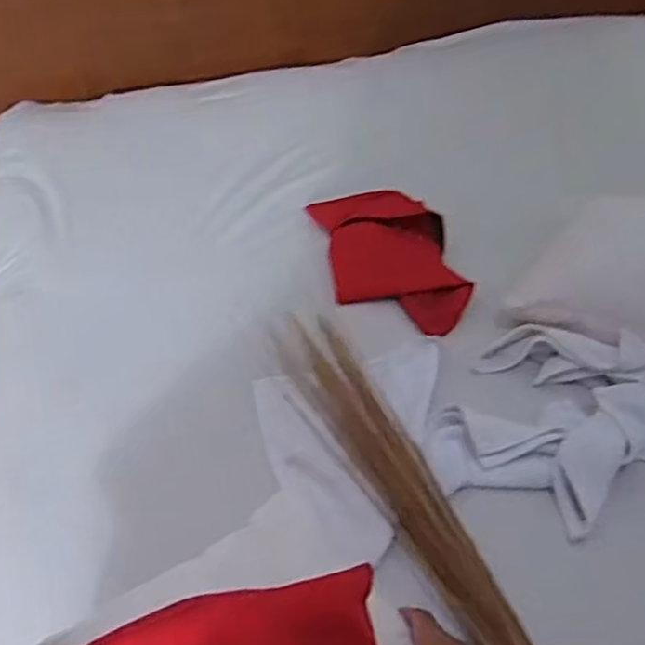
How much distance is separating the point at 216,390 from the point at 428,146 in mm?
604

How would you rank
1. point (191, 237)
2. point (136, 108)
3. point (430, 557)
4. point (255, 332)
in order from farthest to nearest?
point (136, 108)
point (191, 237)
point (255, 332)
point (430, 557)

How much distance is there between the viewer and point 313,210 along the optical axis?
1116 millimetres

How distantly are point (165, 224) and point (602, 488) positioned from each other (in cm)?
71.5

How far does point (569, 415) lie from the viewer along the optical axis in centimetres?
80.0

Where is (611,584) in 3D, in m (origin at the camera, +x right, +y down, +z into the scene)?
(0.254, 0.229, 0.659)

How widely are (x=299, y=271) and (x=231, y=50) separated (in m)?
0.748

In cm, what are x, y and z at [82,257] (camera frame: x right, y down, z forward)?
(-34.3, -9.3, 100.4)

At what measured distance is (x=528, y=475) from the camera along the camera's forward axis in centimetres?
71.6

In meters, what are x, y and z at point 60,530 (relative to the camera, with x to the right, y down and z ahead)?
(-0.254, 0.200, 0.700)

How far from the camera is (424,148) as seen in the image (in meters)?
1.183

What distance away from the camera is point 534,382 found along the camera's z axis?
835 mm

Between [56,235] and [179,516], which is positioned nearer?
[179,516]

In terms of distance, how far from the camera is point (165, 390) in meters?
0.817

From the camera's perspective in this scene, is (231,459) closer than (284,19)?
Yes

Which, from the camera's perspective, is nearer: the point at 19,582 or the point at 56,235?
the point at 19,582

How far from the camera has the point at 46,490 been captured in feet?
2.396

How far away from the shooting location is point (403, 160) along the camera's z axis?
46.15 inches

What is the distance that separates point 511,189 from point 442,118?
250mm

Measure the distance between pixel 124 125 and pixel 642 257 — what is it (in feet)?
3.332

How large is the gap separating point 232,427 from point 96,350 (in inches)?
8.53

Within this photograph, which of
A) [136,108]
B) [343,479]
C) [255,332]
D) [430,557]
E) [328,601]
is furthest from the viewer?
[136,108]

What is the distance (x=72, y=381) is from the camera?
2.710 feet
